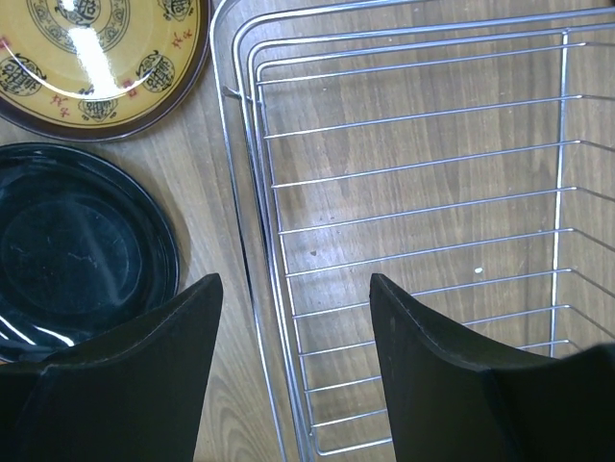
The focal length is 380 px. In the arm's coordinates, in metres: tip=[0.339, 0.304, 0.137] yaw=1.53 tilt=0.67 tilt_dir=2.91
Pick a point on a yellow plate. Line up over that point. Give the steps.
Yellow plate: pixel (94, 69)
Spot straight below the gripper: (276, 224)
Gap right in the image ≈ -0.106 m
Gap up in the image ≈ 0.101 m
Image right, in the arm's axes = (cos(yaw), sin(yaw)) = (cos(1.53), sin(1.53)) = (0.041, 0.999)
Image up, in the arm's axes = (-sin(yaw), cos(yaw)) = (-0.999, 0.041)
Move = gap right · image right + gap up · image up = -0.106 · (0.041, 0.999) + 0.101 · (-0.999, 0.041) = (-0.105, -0.102) m
Goal = tip + move = (0.339, 0.304) + (-0.105, -0.102) = (0.234, 0.202) m
Length of the move = √((-0.105)² + (-0.102)²) = 0.146 m
Lined up before the move (within 0.02 m)? 0.146 ≥ 0.02, so no
